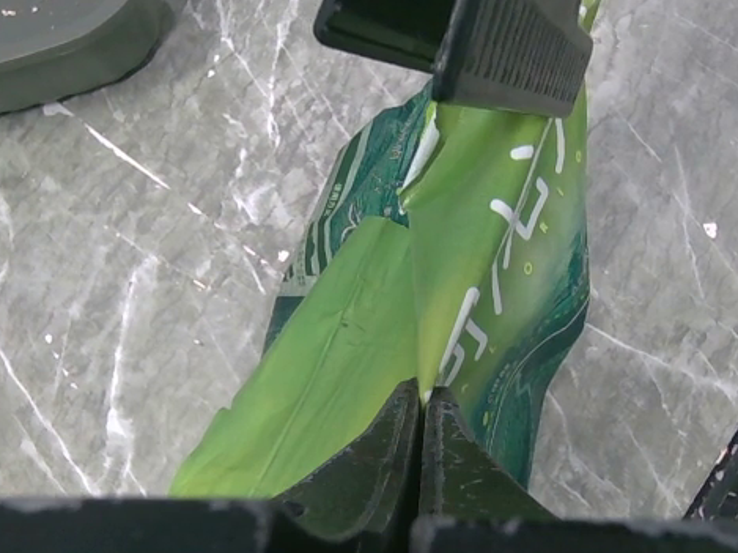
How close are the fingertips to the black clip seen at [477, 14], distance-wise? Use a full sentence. Distance from the claw tips to the black clip seen at [477, 14] is estimated at 9.2cm.
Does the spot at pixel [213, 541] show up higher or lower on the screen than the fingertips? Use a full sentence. In the camera image, the spot at pixel [213, 541] appears lower than the fingertips.
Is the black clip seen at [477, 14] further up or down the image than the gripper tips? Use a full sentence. The black clip seen at [477, 14] is further up in the image.
